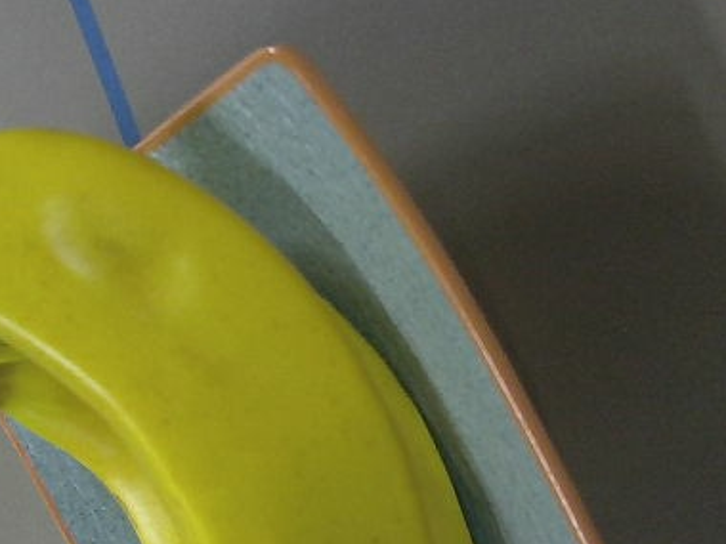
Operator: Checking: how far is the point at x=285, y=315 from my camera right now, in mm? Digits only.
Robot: 141
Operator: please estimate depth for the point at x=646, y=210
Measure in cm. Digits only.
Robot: 21.6
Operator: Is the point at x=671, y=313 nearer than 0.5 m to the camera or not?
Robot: Yep
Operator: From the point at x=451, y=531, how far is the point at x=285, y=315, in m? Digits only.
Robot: 0.060
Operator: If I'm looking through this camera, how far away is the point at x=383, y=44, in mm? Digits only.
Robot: 242
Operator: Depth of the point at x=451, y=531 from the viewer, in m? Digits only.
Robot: 0.172
